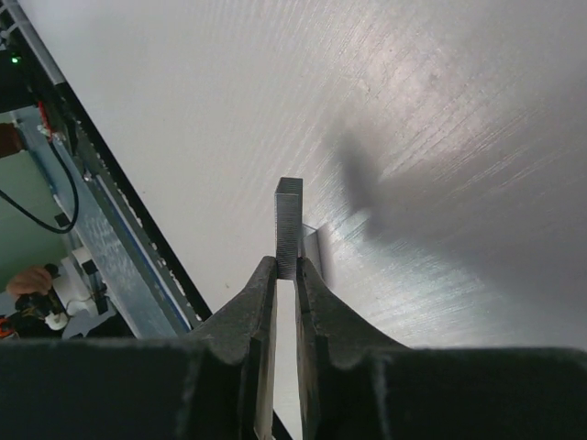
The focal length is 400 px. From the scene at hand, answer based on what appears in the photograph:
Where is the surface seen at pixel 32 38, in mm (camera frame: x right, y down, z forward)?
(-271, -189, 404)

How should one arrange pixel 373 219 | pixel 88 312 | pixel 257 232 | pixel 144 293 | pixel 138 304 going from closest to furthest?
pixel 373 219 → pixel 257 232 → pixel 144 293 → pixel 138 304 → pixel 88 312

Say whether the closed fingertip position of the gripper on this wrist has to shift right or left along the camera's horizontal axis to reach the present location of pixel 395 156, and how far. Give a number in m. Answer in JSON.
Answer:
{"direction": "right", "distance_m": 0.033}

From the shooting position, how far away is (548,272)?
97 mm

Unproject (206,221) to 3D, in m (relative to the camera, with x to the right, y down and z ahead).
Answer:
(-0.056, 0.001, 0.254)

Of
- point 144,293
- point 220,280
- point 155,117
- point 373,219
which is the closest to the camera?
point 373,219

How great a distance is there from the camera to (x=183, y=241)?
0.310 m

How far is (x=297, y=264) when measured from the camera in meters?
0.133

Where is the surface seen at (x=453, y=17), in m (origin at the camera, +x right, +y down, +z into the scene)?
(0.036, -0.045, 0.088)

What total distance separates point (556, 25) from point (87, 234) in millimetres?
762

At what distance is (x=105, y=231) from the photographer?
1.776 ft

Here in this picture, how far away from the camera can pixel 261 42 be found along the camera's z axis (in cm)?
14.1

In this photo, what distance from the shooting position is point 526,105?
8.5 centimetres

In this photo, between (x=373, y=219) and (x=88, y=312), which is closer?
(x=373, y=219)

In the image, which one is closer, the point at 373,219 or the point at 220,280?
the point at 373,219

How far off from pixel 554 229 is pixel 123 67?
0.253m

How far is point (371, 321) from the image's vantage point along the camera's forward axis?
16.4cm

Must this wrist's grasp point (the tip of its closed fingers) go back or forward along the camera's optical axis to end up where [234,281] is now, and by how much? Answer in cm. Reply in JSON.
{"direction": "forward", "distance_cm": 11.4}

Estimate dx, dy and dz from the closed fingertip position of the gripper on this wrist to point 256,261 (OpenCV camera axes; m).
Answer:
(-0.018, 0.006, 0.074)

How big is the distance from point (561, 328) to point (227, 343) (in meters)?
0.086

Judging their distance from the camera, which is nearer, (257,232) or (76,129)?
(257,232)

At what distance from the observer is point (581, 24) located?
0.235 feet

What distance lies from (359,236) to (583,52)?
0.287ft

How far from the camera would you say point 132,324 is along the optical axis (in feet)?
2.520

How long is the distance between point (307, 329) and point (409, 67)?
71mm

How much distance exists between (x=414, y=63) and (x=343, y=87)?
0.086ft

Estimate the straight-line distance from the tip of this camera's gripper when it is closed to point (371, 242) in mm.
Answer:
33
